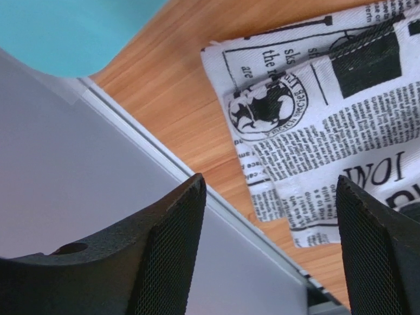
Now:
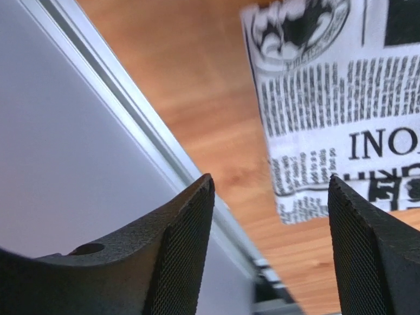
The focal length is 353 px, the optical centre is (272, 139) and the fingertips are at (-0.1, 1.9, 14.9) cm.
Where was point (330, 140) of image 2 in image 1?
[328, 177]
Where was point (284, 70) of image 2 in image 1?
[265, 137]
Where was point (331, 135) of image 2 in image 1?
[328, 172]
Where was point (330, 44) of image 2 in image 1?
[302, 115]
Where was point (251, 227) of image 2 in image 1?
[285, 246]
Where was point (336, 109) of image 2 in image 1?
[325, 152]
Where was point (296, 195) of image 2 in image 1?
[309, 231]
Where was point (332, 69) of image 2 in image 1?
[310, 128]
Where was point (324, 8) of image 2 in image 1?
[282, 89]
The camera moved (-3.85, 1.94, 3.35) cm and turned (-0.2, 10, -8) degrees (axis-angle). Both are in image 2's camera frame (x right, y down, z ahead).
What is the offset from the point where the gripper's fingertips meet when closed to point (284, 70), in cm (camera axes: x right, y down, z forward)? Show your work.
In image 1: (265, 137)
Lens distortion: small
Corrected for the turn = (265, 137) rotated by (0.2, -10, 8) degrees = (203, 130)
Disparity in x = 203 - 284 = -81 px
Pixels from centre = 203 - 272 = -69 px
Depth = (focal length · move right - pixels from centre · move ahead) / disparity = (353 · (-3.85) - (-69) · 3.35) / (-81) = (-1359.05 - (-231.15)) / (-81) = -1127.9 / (-81) = 13.9 cm
Right of the camera = (x - centre x) · depth / focal length = (284 - 272) · 13.9 / 353 = 0.5 cm
Down from the camera = (y - centre y) · depth / focal length = (70 - 139) · 13.9 / 353 = -2.7 cm
Offset = (right, down, depth) - fingertips = (0.5, -2.7, 13.9) - (-0.1, 1.9, 14.9) = (0.6, -4.6, -1.0) cm
Between the fingers? no
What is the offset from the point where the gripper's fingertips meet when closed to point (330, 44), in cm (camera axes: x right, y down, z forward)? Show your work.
In image 1: (302, 115)
Lens distortion: small
Corrected for the turn = (302, 115) rotated by (0.2, -10, 8) degrees = (244, 114)
Disparity in x = 244 - 330 = -86 px
Pixels from centre = 244 - 272 = -28 px
Depth = (focal length · move right - pixels from centre · move ahead) / disparity = (353 · (-3.85) - (-28) · 3.35) / (-86) = (-1359.05 - (-93.8)) / (-86) = -1265.25 / (-86) = 14.7 cm
Right of the camera = (x - centre x) · depth / focal length = (330 - 272) · 14.7 / 353 = 2.4 cm
Down from the camera = (y - centre y) · depth / focal length = (44 - 139) · 14.7 / 353 = -4.0 cm
Offset = (right, down, depth) - fingertips = (2.4, -4.0, 14.7) - (-0.1, 1.9, 14.9) = (2.5, -5.9, -0.2) cm
Between the fingers? no
